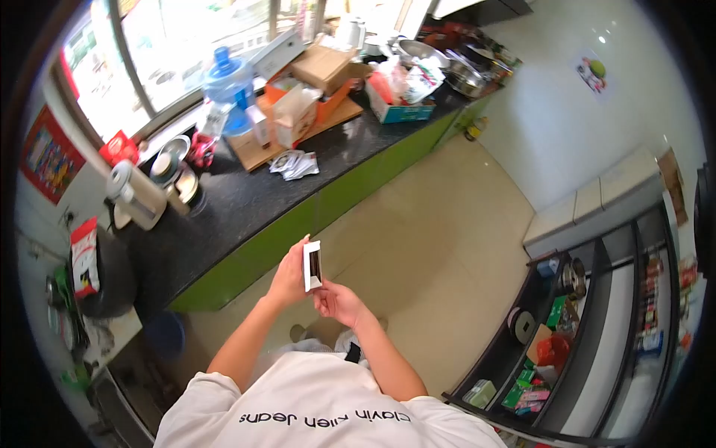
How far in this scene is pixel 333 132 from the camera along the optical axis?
2.994 feet

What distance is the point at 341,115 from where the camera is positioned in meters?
0.908

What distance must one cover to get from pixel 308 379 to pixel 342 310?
17.3cm

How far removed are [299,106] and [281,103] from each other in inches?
2.53

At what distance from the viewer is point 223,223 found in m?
0.654

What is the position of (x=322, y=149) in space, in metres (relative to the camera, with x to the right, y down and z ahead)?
(-0.161, -0.279, 0.843)

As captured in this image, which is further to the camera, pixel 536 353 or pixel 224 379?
pixel 536 353

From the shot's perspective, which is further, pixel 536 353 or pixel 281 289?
pixel 536 353

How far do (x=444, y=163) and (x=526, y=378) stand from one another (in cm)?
187.0

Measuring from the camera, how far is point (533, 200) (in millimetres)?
2011

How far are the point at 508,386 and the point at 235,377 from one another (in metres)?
1.385

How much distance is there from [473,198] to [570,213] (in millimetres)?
1024

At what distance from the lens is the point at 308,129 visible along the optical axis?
0.805m

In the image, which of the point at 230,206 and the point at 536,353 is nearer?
the point at 230,206

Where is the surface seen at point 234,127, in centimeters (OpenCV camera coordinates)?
(-52.2, -37.9, 75.4)

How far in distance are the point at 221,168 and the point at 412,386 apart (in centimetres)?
91.6

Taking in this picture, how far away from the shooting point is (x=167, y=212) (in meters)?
0.632

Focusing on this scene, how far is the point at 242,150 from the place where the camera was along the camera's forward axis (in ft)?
2.422

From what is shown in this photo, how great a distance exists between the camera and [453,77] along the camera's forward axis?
1.246 m

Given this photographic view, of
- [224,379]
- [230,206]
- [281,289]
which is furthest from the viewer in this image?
[230,206]

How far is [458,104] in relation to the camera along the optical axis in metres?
1.419

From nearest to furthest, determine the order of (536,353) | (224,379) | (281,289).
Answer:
1. (224,379)
2. (281,289)
3. (536,353)

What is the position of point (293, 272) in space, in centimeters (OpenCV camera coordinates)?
(-14.1, 10.1, 43.5)
